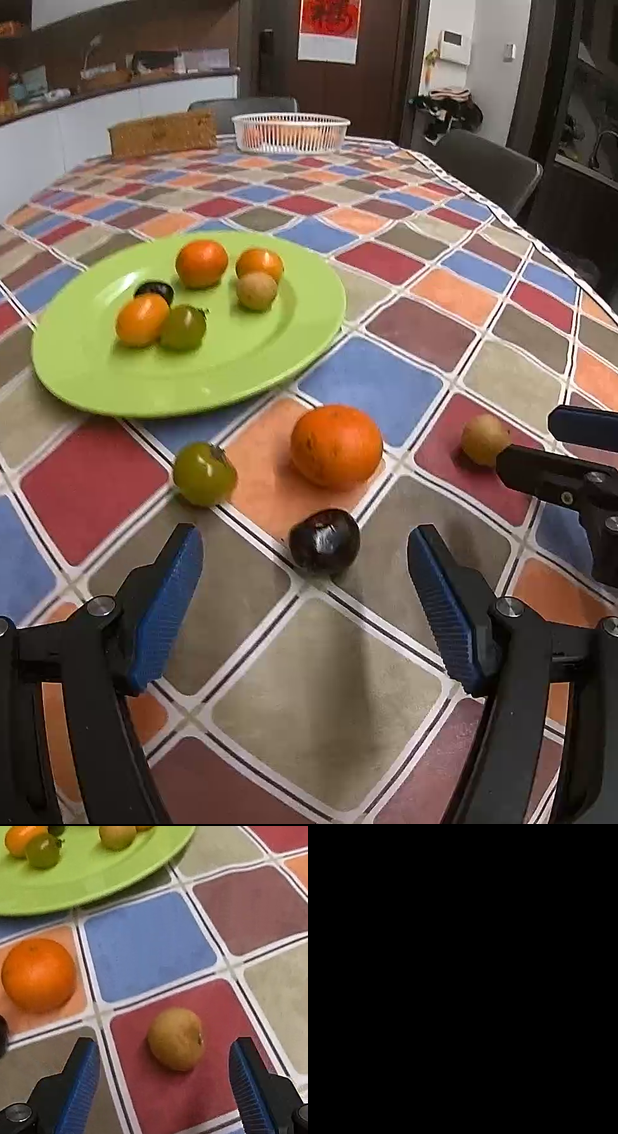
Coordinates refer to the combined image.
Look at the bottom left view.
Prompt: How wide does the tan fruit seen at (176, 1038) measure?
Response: approx. 2.5 centimetres

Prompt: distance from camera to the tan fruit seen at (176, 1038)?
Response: approx. 14.7 centimetres

